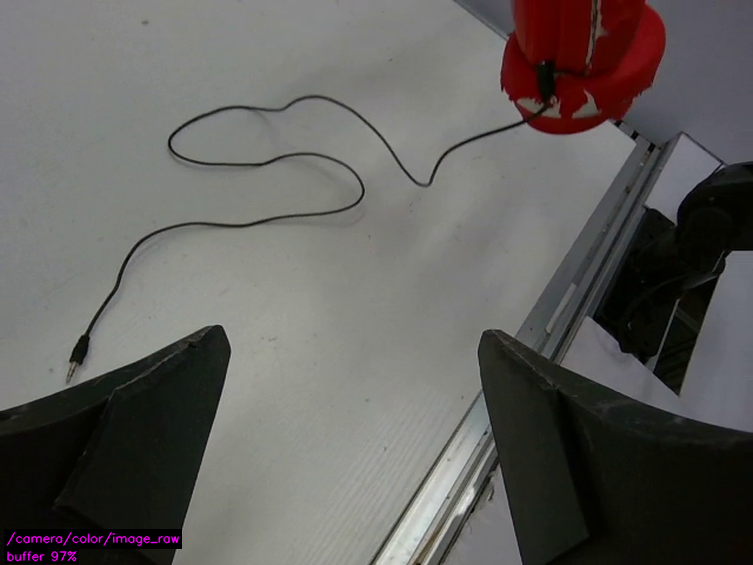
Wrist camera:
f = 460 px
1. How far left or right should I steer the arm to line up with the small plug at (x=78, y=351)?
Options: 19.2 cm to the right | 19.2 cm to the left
19.2 cm to the left
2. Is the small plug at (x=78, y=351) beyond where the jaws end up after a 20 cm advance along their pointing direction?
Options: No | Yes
No
